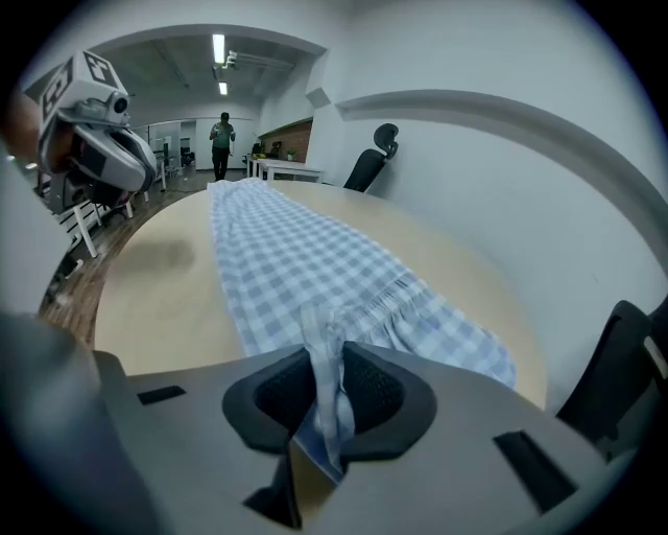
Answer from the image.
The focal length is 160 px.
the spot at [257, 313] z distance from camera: 0.126 meters
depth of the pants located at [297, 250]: 0.184 meters
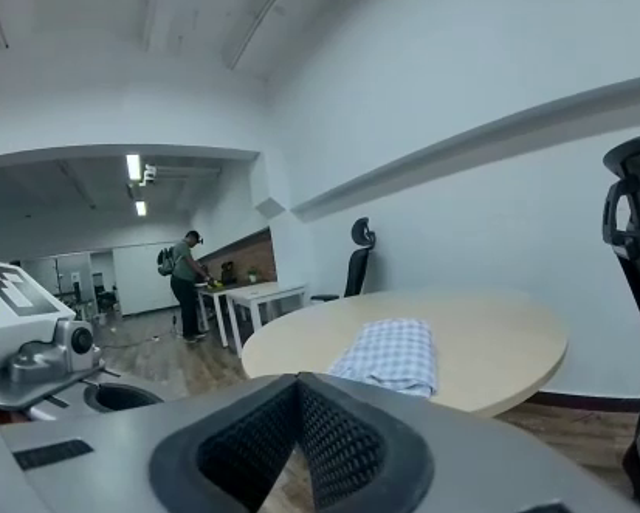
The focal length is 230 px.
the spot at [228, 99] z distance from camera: 2.060 meters
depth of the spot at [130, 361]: 2.311 meters
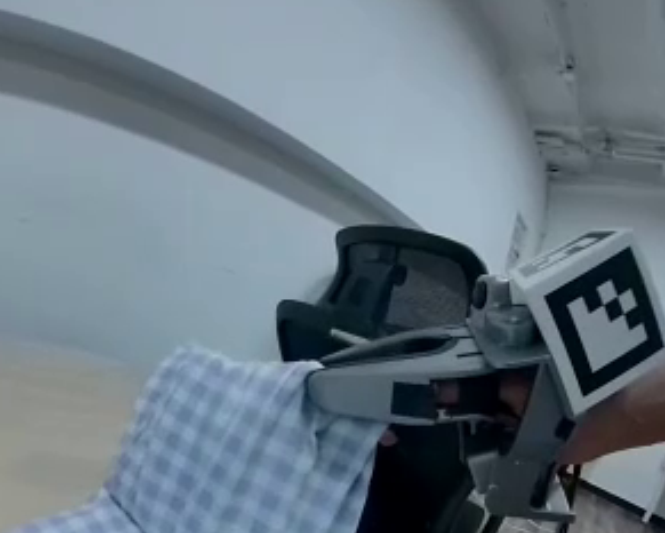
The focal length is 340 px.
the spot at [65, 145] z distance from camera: 0.827 meters
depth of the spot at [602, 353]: 0.139 meters
